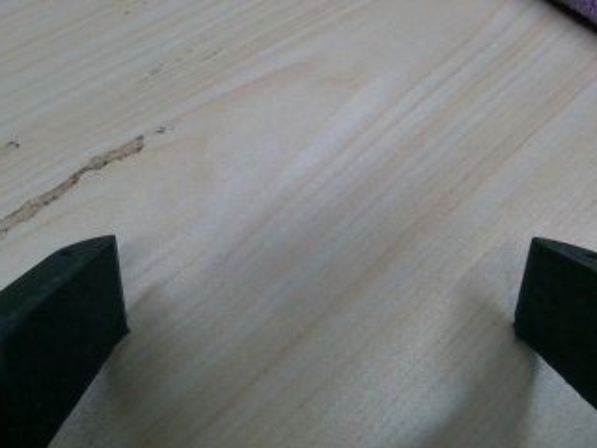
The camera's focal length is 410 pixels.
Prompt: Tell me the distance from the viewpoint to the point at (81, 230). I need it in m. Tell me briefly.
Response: The distance between the lens and the point at (81, 230) is 0.105 m.

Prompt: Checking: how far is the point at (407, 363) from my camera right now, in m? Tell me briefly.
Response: Seen from the camera, the point at (407, 363) lies at a depth of 0.094 m.

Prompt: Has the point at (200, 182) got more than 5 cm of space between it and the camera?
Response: Yes

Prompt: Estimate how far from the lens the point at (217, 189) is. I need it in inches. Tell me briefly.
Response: The point at (217, 189) sits 4.4 in from the camera.

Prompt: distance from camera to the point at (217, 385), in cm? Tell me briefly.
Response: The depth of the point at (217, 385) is 9.0 cm.

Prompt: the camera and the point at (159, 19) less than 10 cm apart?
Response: No

